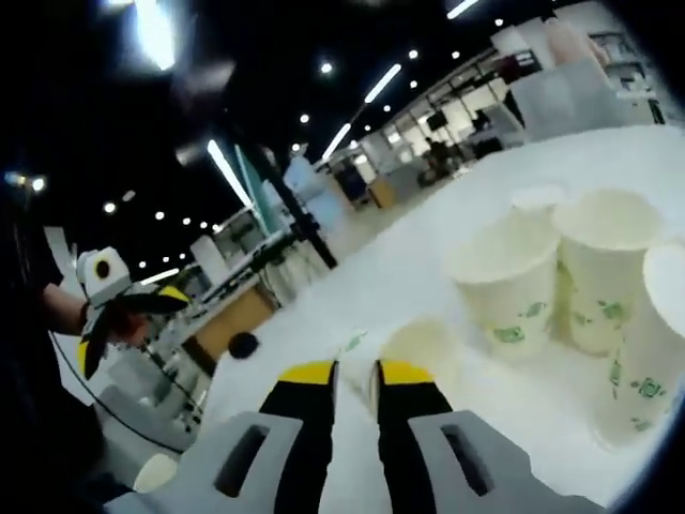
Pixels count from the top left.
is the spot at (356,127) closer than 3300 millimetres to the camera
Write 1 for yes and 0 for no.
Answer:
0
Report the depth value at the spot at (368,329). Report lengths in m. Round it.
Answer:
0.26
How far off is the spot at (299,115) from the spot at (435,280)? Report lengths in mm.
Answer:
4539
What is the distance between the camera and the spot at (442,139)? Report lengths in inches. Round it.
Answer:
175
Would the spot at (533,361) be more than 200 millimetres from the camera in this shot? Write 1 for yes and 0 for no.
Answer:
0
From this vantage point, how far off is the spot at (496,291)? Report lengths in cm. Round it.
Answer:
10
